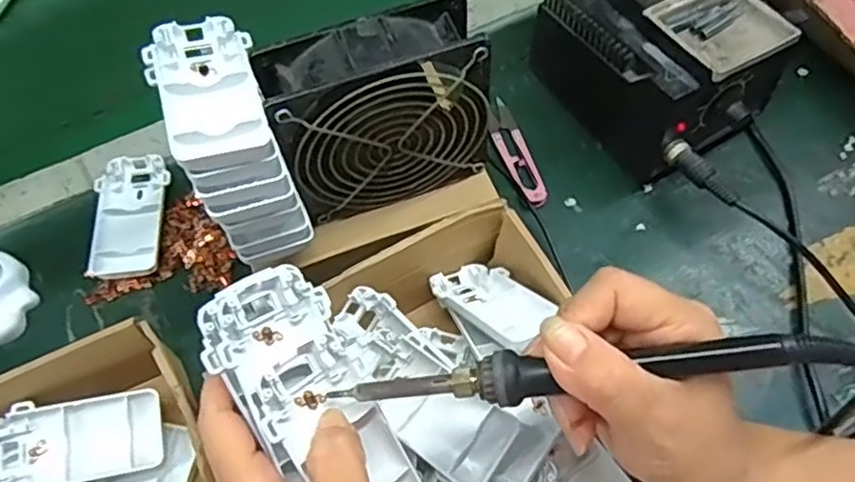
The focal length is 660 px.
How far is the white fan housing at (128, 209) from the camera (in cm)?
47.8
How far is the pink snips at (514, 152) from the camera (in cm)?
50.1
